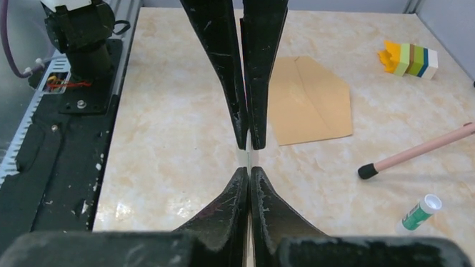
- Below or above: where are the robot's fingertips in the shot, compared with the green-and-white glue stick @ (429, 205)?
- above
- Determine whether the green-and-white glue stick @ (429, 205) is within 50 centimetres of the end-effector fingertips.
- yes
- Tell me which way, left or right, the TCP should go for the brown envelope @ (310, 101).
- right
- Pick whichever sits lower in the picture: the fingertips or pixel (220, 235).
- pixel (220, 235)
